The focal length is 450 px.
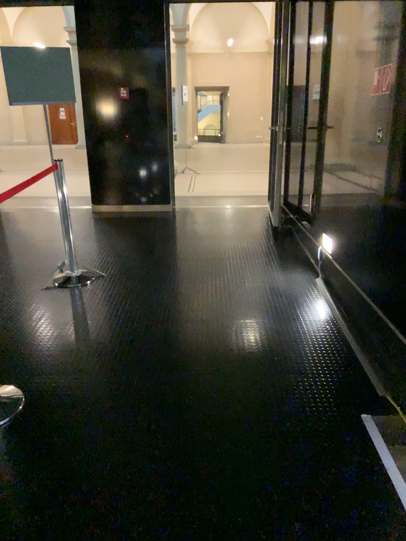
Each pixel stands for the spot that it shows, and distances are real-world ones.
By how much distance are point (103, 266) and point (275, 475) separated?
9.04ft

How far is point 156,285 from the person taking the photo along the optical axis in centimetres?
377

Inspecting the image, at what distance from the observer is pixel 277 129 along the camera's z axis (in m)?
4.69

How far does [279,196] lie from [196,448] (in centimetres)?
334

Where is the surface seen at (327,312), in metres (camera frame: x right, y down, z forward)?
(0.90, 0.34, 3.22)

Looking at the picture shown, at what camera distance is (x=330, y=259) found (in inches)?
139

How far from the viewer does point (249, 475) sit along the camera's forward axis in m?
1.86

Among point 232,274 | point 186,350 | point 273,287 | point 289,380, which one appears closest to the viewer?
point 289,380

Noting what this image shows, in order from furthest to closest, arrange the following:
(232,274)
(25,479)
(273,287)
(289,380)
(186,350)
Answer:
(232,274), (273,287), (186,350), (289,380), (25,479)

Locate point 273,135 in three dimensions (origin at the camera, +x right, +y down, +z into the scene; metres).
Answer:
(0.75, -1.37, 4.75)

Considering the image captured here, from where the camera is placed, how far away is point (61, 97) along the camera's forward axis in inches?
135

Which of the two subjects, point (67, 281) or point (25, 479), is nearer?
point (25, 479)

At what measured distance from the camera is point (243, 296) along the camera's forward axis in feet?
11.6

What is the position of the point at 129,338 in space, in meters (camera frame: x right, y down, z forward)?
(-0.48, 0.48, 2.94)

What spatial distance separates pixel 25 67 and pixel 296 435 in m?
3.11

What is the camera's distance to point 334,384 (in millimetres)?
2434

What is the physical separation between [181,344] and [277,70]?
3138 millimetres

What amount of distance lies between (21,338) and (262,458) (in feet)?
5.88

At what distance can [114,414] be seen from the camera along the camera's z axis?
7.37 ft

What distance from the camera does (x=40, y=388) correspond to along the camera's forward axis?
7.99 ft

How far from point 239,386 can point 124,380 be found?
0.64m

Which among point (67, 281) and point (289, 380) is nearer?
point (289, 380)

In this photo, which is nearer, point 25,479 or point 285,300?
point 25,479
